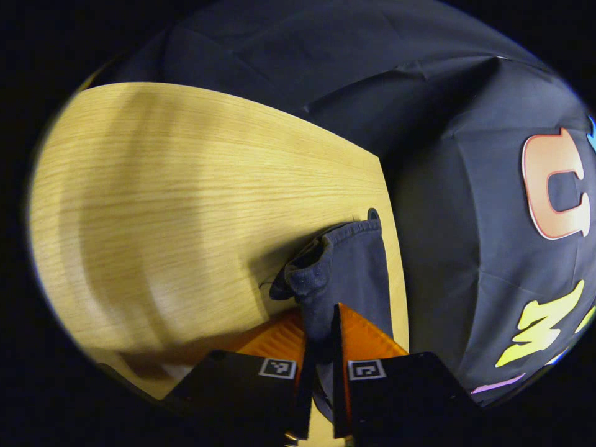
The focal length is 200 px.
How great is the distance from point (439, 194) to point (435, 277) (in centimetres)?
21.0

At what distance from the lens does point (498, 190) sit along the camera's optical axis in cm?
23.6

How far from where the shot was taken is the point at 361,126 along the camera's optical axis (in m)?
0.404

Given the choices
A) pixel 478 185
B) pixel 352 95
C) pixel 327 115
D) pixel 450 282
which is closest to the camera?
pixel 478 185

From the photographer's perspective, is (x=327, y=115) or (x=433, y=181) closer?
(x=433, y=181)

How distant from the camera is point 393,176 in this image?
38.8 centimetres

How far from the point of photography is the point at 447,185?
30.9 cm

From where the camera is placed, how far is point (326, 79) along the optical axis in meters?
0.344

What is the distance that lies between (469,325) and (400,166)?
48.2 centimetres

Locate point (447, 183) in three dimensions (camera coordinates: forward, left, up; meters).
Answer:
(0.308, -0.296, 0.097)

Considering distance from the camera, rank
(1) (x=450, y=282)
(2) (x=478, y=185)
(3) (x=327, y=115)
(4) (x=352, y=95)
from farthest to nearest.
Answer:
(3) (x=327, y=115), (4) (x=352, y=95), (1) (x=450, y=282), (2) (x=478, y=185)

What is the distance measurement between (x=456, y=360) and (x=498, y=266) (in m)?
0.361

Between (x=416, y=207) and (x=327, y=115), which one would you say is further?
(x=327, y=115)

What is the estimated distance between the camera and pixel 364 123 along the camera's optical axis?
15.64 inches

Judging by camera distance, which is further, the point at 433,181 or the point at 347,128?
the point at 347,128

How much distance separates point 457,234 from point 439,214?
0.208 ft

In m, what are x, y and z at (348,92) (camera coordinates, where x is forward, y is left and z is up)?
(0.372, -0.104, 0.362)

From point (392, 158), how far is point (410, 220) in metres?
0.163

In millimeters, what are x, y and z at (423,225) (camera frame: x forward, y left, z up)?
(360, -263, -4)

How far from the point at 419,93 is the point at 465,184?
10.13 inches

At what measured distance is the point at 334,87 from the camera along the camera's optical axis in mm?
365

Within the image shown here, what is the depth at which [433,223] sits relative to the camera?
34.2 centimetres

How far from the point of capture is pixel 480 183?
26.0 cm
